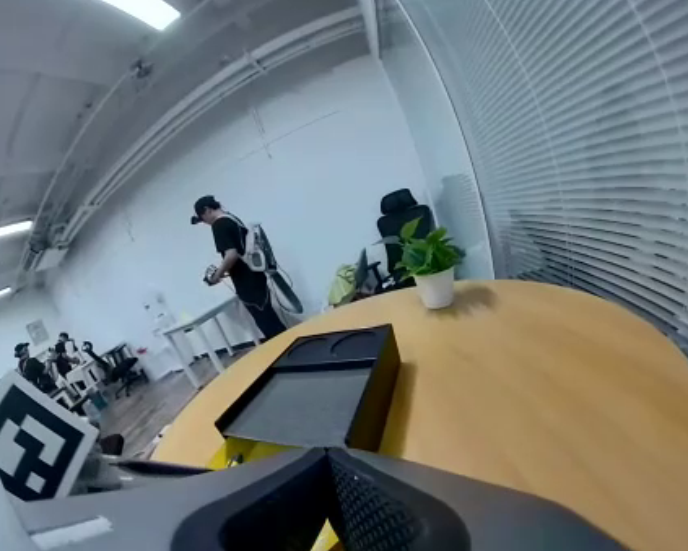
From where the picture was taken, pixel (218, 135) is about 8.3 ft away.
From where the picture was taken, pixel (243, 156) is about 8.4 ft away.
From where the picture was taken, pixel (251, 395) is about 1.1 ft away.
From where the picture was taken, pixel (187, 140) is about 8.5 ft away.
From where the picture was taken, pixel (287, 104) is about 7.8 ft away.
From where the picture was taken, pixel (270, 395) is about 1.1 ft away.
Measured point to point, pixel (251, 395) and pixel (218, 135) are 10.3 ft apart.
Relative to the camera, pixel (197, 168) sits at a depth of 8.7 ft.
